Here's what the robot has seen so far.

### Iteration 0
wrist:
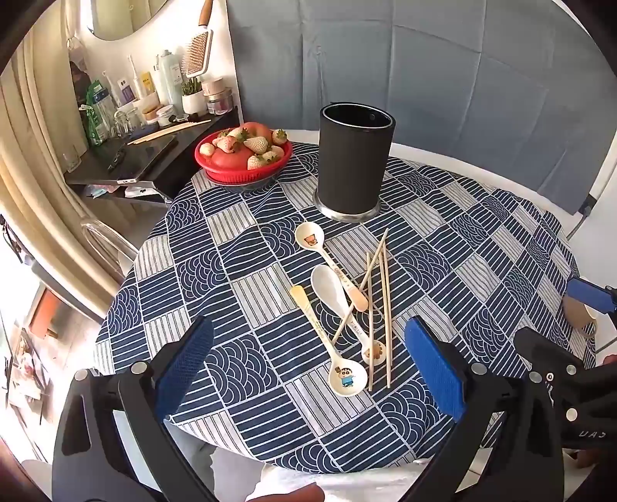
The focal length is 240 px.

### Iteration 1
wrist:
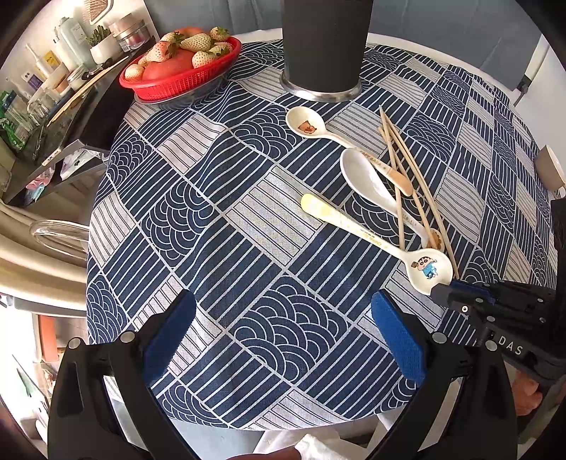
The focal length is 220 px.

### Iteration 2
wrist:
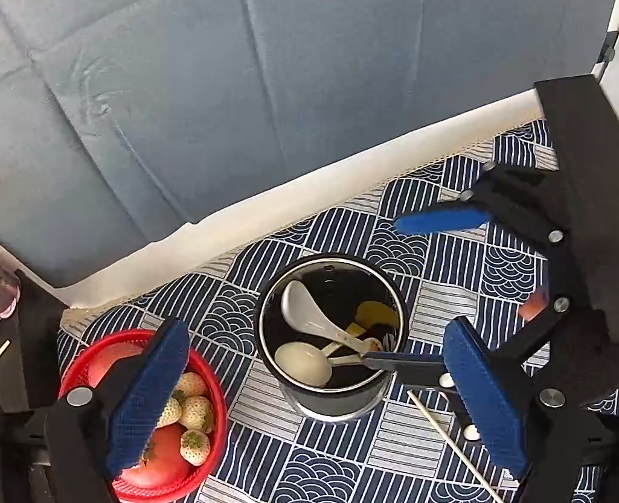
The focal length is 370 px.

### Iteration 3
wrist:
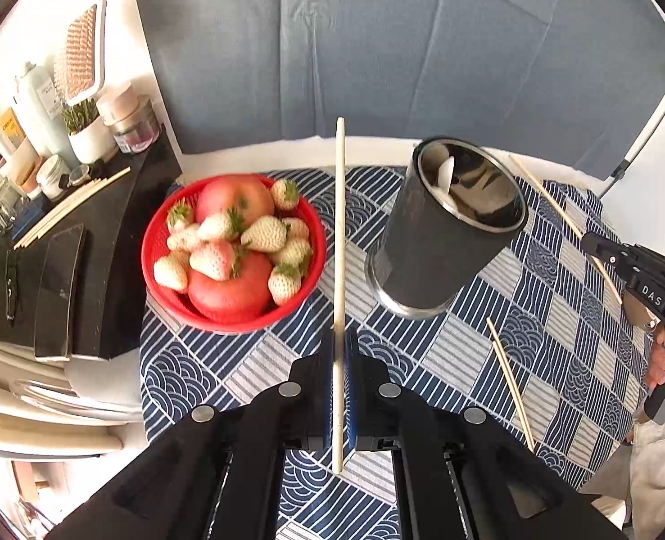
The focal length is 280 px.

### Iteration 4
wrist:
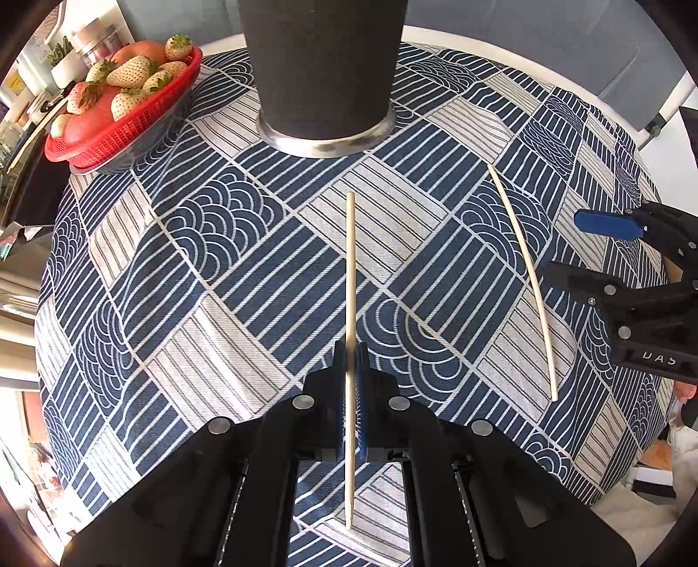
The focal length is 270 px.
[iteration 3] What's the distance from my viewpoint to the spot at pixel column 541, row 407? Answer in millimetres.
252 mm.
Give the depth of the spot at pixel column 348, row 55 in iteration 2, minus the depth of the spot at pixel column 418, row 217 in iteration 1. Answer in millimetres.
181 mm.
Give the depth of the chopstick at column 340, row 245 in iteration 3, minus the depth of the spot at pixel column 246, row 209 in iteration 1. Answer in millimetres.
-65 mm.
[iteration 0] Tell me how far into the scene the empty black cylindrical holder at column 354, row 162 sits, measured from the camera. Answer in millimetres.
295 mm.
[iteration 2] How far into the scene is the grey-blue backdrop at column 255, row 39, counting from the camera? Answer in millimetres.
308 mm.
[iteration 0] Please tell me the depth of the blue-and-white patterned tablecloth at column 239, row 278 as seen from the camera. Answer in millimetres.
313 mm.
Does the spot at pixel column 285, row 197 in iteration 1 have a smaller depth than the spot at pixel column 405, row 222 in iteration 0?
Yes.
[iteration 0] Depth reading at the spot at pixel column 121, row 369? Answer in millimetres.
220 mm.
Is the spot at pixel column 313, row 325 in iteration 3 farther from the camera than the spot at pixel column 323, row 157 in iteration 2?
No.
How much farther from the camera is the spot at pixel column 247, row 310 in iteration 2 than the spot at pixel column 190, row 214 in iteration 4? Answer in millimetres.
259 mm.
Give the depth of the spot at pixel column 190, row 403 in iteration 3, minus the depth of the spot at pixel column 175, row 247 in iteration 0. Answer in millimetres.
-106 mm.
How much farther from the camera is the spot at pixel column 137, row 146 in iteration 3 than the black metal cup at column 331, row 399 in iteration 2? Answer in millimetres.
61 mm.
